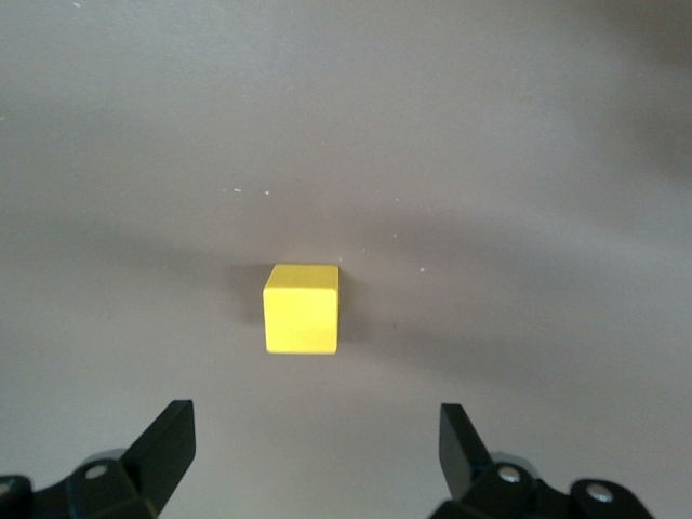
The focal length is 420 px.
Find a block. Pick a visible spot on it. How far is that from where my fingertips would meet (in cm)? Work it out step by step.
Where the fingertips would meet: at (321, 413), depth ≈ 16.4 cm
Block: at (302, 309), depth ≈ 28.3 cm
Forward = object depth - fingertip depth = 28.3 - 16.4 = 11.9 cm
Right of the fingertips ≈ -2.1 cm
Down from the fingertips ≈ -2.7 cm
Total distance = sqrt(forward^2 + right^2 + down^2) = sqrt(11.9^2 + (-2.1)^2 + (-2.7)^2) = 12.4 cm
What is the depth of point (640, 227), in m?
0.316
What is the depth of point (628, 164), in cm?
30.0
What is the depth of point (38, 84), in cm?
28.1
